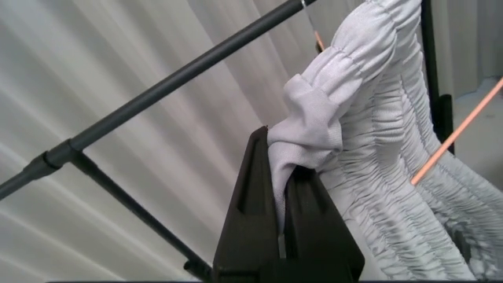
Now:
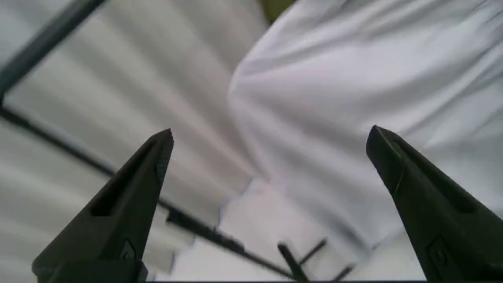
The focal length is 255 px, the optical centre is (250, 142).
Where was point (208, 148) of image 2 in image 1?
[228, 189]
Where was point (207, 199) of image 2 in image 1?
[217, 237]
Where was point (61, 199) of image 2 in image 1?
[85, 215]
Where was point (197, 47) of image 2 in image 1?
[236, 98]
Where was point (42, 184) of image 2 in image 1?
[73, 199]
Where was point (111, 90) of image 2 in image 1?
[152, 126]
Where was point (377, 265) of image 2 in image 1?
out of view
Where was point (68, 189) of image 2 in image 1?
[94, 207]
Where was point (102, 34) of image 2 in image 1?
[156, 78]
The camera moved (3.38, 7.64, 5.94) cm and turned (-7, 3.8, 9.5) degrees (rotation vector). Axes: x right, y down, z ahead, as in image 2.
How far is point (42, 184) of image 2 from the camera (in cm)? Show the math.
Same point in image 1: (73, 199)
Lens distortion: small
With the camera's turn undone = (73, 199) rotated by (7, -3.8, -9.5) degrees = (62, 199)
Shift in x = 62 - 42 = 20 px
Pixels from centre = 62 - 250 = -188 px
Depth = (focal length · move right - pixels from centre · move ahead) / shift = (255 · 3.38 - (-188) · 5.94) / 20 = (861.9 - (-1116.72)) / 20 = 1978.62 / 20 = 98.9 cm
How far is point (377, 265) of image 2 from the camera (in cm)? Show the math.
Same point in image 1: out of view, so can't triangulate
Depth by eye ≈ 95.8 cm
